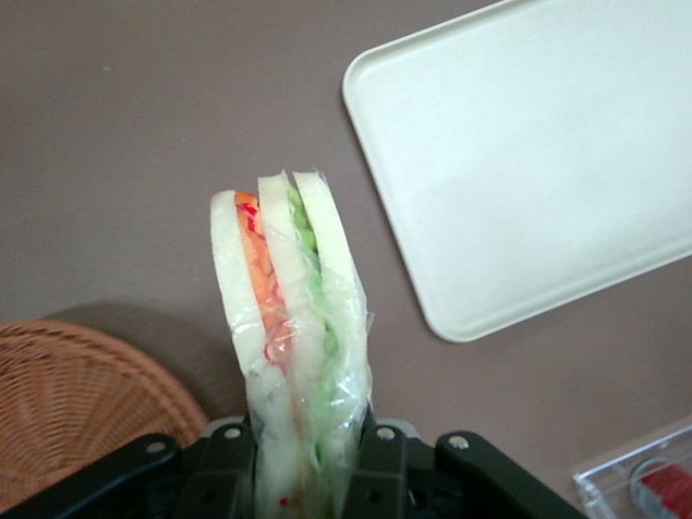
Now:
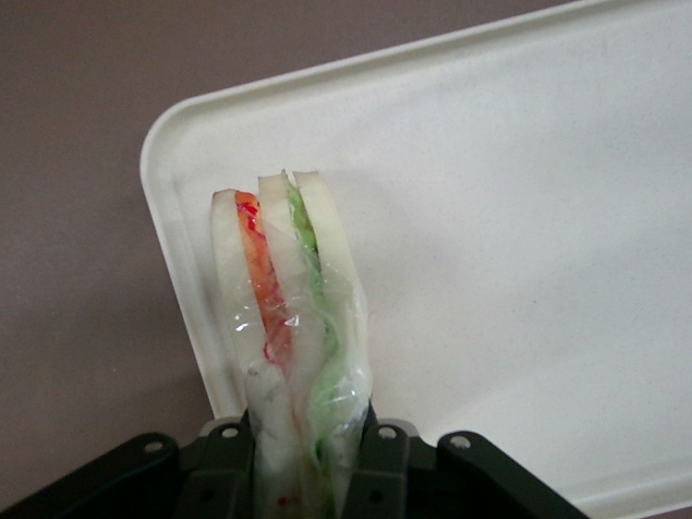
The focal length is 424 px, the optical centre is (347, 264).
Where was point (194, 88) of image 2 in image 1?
[362, 47]
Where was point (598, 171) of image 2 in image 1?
[592, 67]
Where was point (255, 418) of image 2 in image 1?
on the gripper
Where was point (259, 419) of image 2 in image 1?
on the gripper
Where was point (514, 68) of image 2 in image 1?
[536, 16]
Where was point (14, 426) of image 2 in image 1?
hidden
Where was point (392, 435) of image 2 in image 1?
on the gripper
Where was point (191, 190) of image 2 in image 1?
[366, 101]
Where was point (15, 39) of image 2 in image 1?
[266, 33]
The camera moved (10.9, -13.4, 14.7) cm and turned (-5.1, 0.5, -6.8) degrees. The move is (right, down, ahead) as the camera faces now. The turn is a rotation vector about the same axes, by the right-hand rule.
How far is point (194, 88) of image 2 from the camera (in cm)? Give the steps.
In image 1: (362, 47)
Lens distortion: small
Corrected for the turn = (362, 47) rotated by (5.1, -0.5, 6.8) degrees = (388, 1)
Disparity in x = 388 - 194 = 194 px
Pixels from centre = 388 - 347 = 41 px
Depth = (focal length · move right - pixels from centre · move ahead) / disparity = (424 · 10.9 - 41 · 14.7) / 194 = (4621.6 - 602.7) / 194 = 4018.9 / 194 = 20.7 cm
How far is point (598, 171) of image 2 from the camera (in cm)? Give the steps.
In image 1: (592, 67)
Lens distortion: small
Corrected for the turn = (592, 67) rotated by (5.1, -0.5, 6.8) degrees = (622, 52)
Disparity in y = 52 - 171 = -119 px
Pixels from centre = 52 - 264 = -212 px
Depth = (focal length · move down - pixels from centre · move ahead) / disparity = (424 · (-13.4) - (-212) · 14.7) / (-119) = (-5681.6 - (-3116.4)) / (-119) = -2565.2 / (-119) = 21.6 cm
